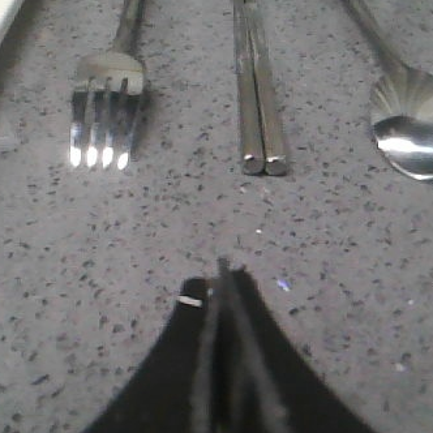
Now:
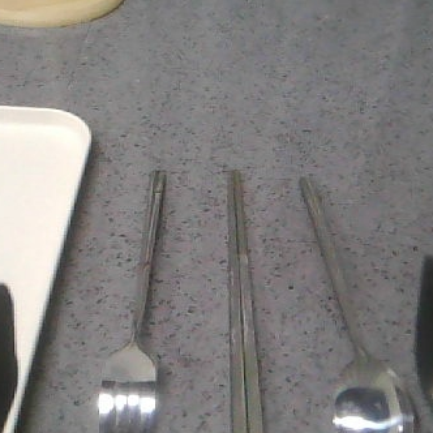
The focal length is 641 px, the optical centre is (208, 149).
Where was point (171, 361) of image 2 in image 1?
[164, 86]
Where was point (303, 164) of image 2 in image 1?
out of view
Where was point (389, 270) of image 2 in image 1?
[427, 24]
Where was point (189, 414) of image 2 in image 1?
[187, 126]
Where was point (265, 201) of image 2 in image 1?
out of view
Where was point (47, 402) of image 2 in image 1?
[5, 112]
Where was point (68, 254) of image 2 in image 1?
[38, 2]
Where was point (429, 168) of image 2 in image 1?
out of view
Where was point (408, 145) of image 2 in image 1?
out of view
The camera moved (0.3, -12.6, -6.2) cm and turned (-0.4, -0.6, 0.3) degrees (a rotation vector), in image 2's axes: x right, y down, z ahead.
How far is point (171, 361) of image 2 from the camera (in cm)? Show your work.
Match in image 1: (164, 86)
Lens distortion: small
Without the rotation = (164, 86) rotated by (0.4, 0.6, -0.3) degrees = (170, 82)
Disparity in y = 82 - 361 = -279 px
Pixels from centre = 82 - 149 = -67 px
Depth = (focal length · move down - pixels from centre · move ahead) / disparity = (641 · (-12.6) - (-67) · (-6.2)) / (-279) = (-8076.6 - 415.4) / (-279) = -8492 / (-279) = 30.4 cm
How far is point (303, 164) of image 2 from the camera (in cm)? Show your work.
Match in image 1: out of view, so can't triangulate
Estimated depth ≈ 42.0 cm
